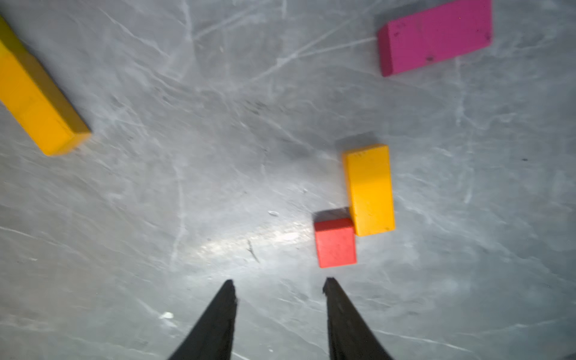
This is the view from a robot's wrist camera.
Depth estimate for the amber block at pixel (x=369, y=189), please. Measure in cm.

Approx. 15 cm.

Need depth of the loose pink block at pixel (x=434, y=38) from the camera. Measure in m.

Approx. 0.12 m.

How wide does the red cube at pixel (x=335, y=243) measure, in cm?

Approx. 3 cm.

